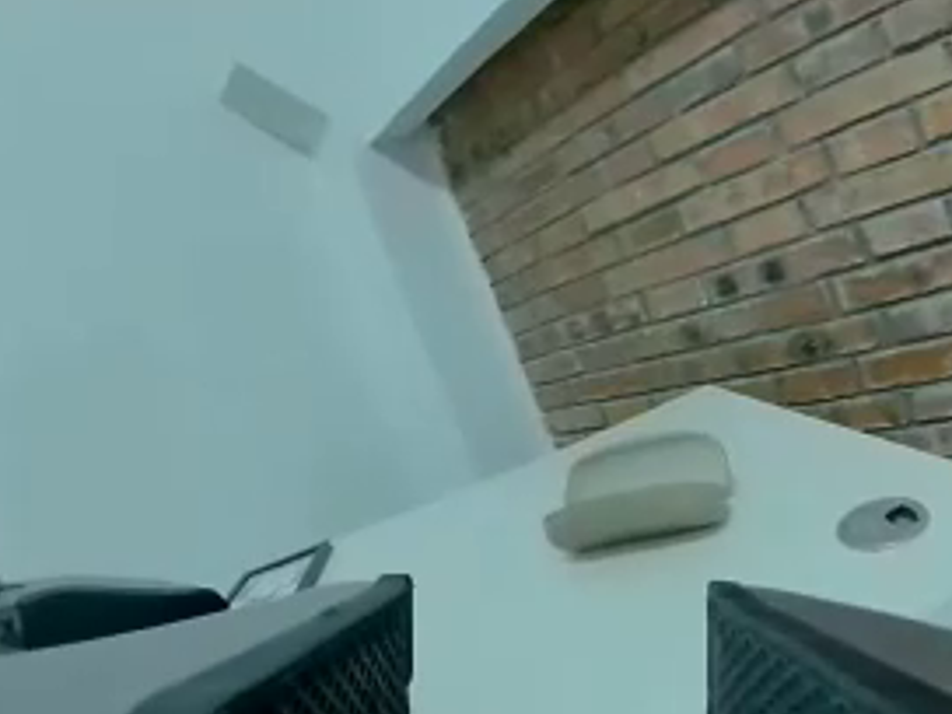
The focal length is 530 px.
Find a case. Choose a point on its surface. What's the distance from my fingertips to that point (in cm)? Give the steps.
Where the fingertips would meet: at (506, 570), depth ≈ 10.7 cm
Case: at (638, 495), depth ≈ 42.4 cm
Forward = object depth − fingertip depth = 42.4 − 10.7 = 31.7 cm
Right of the fingertips ≈ 8.9 cm
Down from the fingertips ≈ 9.1 cm
Straight-line distance = √(forward² + right² + down²) = √(31.7² + 8.9² + 9.1²) = 34.2 cm
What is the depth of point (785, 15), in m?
0.612
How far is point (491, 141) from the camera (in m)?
1.019
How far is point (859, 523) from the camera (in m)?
0.344
